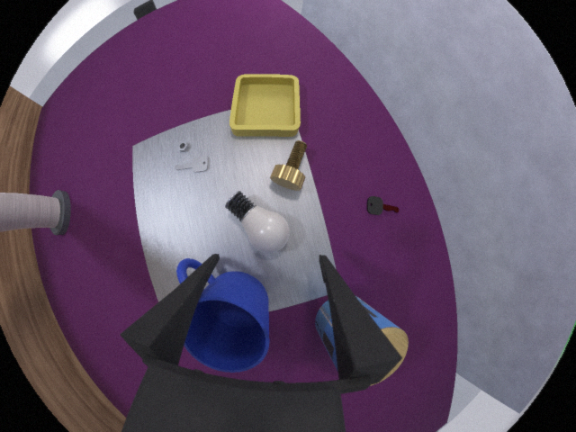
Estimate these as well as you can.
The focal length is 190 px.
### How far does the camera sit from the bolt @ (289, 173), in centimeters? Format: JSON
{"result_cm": 20.0}

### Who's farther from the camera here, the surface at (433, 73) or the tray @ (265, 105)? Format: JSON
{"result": "surface at (433, 73)"}

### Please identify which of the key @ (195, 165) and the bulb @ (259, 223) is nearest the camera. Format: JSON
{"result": "bulb"}

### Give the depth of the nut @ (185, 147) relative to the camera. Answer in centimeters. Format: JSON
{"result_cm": 21.9}

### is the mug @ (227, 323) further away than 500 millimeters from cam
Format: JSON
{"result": false}

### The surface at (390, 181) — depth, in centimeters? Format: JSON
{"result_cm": 25.3}

